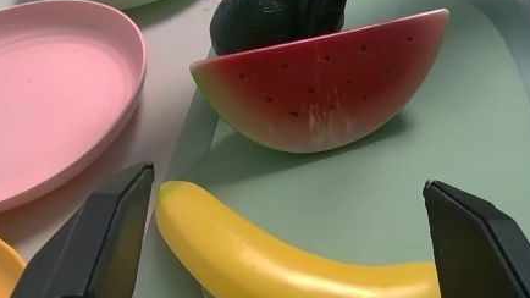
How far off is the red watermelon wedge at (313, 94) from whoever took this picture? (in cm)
around 24.9 centimeters
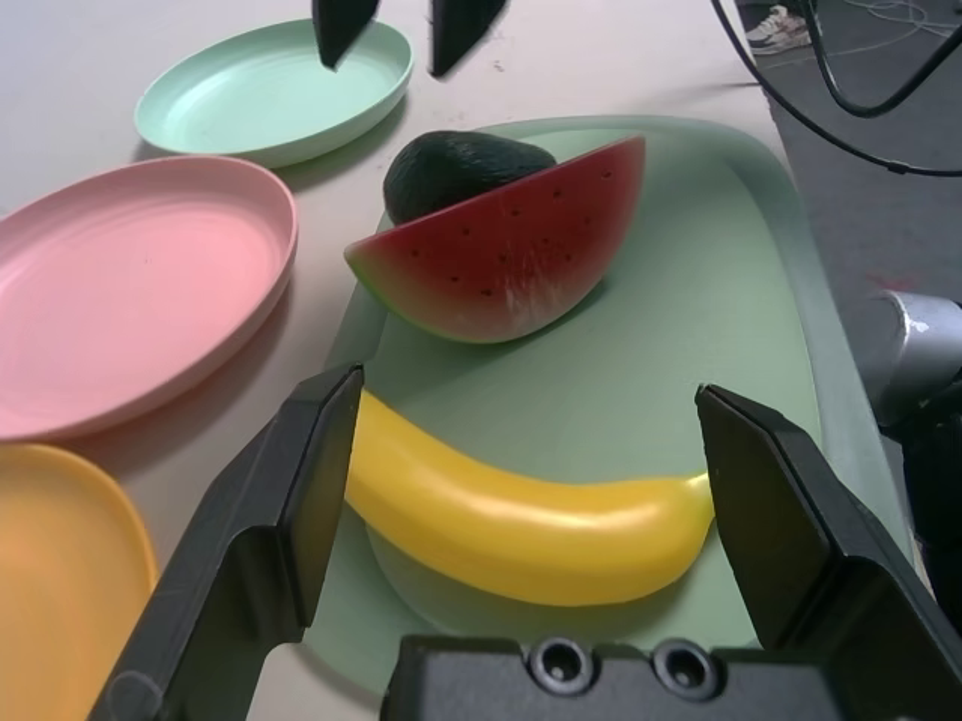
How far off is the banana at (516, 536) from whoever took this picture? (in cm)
around 16.8 centimeters
